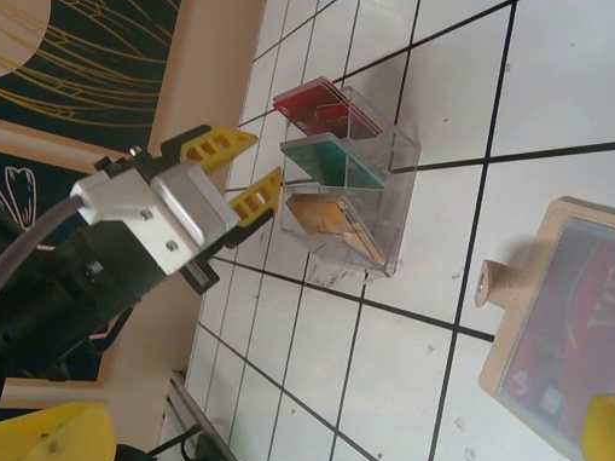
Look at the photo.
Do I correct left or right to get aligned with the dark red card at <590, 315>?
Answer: My answer: right.
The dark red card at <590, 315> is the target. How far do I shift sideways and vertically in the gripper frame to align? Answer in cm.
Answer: You'd move 10.7 cm to the right and 4.5 cm down.
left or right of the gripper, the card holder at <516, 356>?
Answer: It's right for the card holder at <516, 356>.
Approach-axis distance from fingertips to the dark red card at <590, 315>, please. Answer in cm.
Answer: 10.2 cm ahead.
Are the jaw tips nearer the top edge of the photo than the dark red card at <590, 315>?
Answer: No.
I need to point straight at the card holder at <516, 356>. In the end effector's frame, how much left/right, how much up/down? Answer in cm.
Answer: The sideways and vertical offset from the gripper's axis to the card holder at <516, 356> is 8.6 cm to the right and 7.9 cm down.
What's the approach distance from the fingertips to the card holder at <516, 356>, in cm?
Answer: 11.6 cm along the approach axis.
